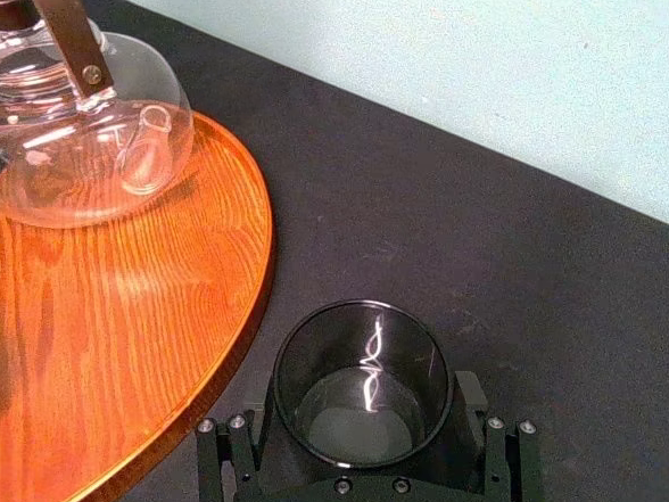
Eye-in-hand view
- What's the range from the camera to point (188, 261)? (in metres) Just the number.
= 0.274
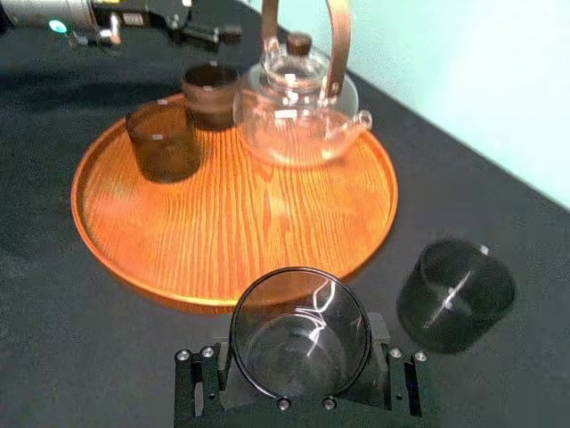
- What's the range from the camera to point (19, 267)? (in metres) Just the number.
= 0.295
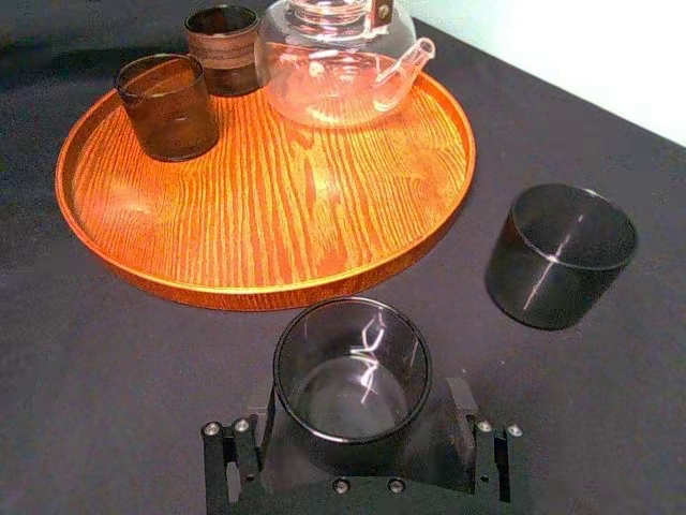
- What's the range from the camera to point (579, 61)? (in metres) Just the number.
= 0.400
